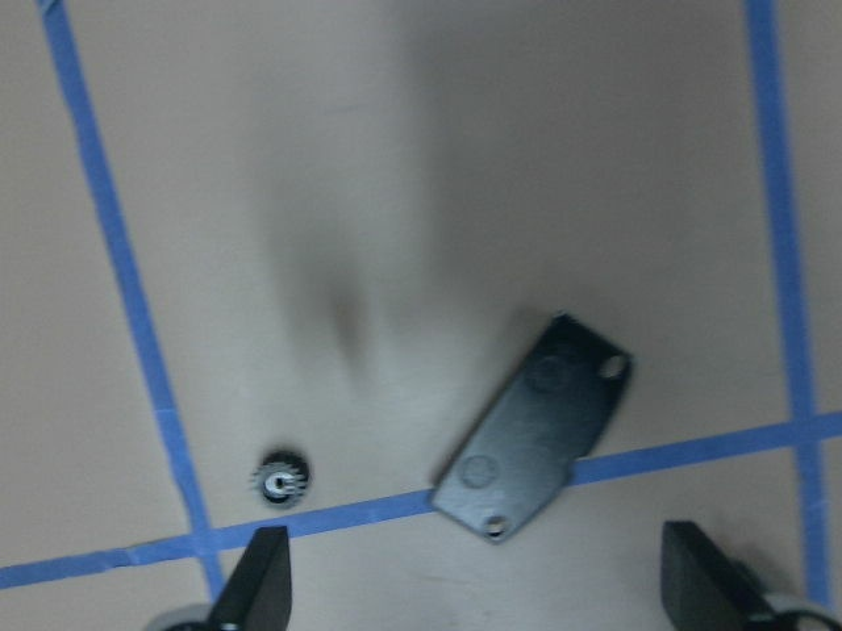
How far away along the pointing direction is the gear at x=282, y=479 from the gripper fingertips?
Looks like 87 millimeters.
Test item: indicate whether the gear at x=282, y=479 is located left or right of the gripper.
Pretty sure it's left.
